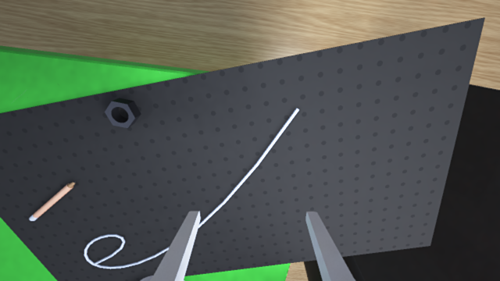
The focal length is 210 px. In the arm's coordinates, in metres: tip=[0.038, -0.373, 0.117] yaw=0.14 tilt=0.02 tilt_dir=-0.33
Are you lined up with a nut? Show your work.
Nut: at (117, 115)
Going straight down, the gripper lands at: (251, 141)
Error right in the image ≈ -0.140 m
Error up in the image ≈ 0.033 m
Image right, in the arm's axes = (cos(yaw), sin(yaw)) = (cos(0.14), sin(0.14)) = (0.990, 0.140)
Image up, in the arm's axes = (-sin(yaw), cos(yaw)) = (-0.140, 0.990)
Move = error right · image right + error up · image up = -0.140 · (0.990, 0.140) + 0.033 · (-0.140, 0.990) = (-0.143, 0.013) m
New position = tip + move = (0.038, -0.373) + (-0.143, 0.013) = (-0.105, -0.360) m
Length of the move = √((-0.143)² + 0.013²) = 0.144 m
Lined up (within 0.02 m)? 0.144 ≥ 0.02, so no
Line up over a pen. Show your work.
Pen: at (52, 200)
Going straight down, the gripper lands at: (251, 141)
Error right in the image ≈ -0.248 m
Error up in the image ≈ -0.078 m
Image right, in the arm's axes = (cos(yaw), sin(yaw)) = (cos(0.14), sin(0.14)) = (0.990, 0.140)
Image up, in the arm's axes = (-sin(yaw), cos(yaw)) = (-0.140, 0.990)
Move = error right · image right + error up · image up = -0.248 · (0.990, 0.140) + (-0.078) · (-0.140, 0.990) = (-0.235, -0.112) m
New position = tip + move = (0.038, -0.373) + (-0.235, -0.112) = (-0.197, -0.485) m
Length of the move = √((-0.235)² + (-0.112)²) = 0.260 m
Lined up to begin with (within 0.02 m)? 0.260 ≥ 0.02, so no
